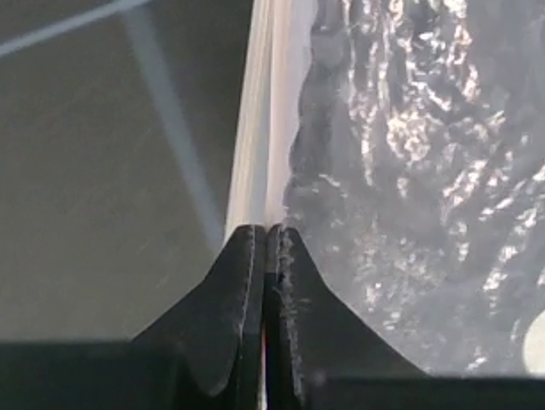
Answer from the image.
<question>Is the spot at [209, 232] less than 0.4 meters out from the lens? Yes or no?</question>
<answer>Yes.</answer>
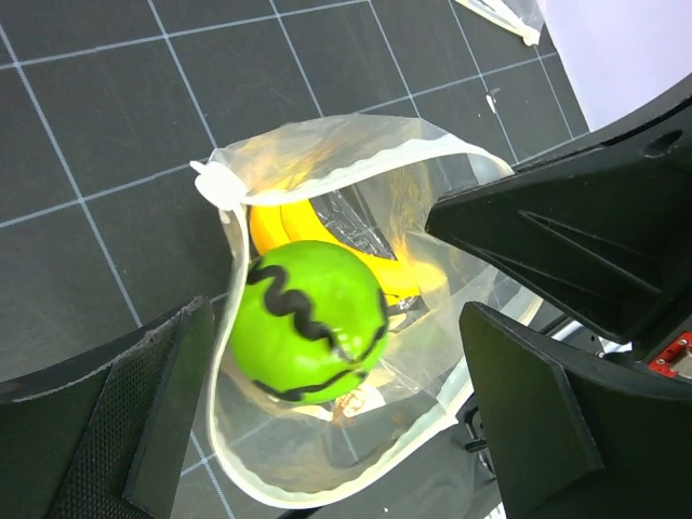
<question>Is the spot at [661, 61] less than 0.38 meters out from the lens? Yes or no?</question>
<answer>No.</answer>
